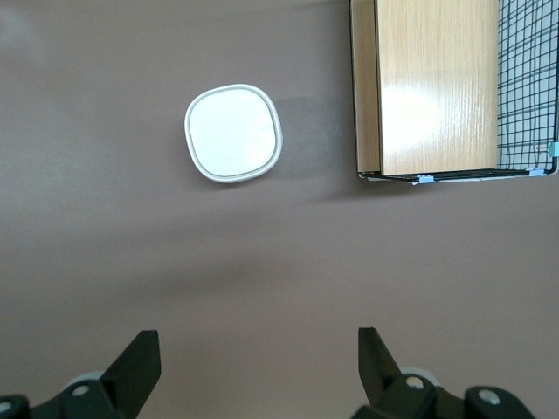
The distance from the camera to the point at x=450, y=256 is 62.9 cm.
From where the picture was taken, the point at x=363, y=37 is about 56.3 cm away.
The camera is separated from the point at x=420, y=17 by 42.0 cm.
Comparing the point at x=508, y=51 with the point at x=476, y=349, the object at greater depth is the point at x=476, y=349.
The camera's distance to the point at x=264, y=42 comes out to 58.1 cm.
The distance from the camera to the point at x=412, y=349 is 65.0 cm.
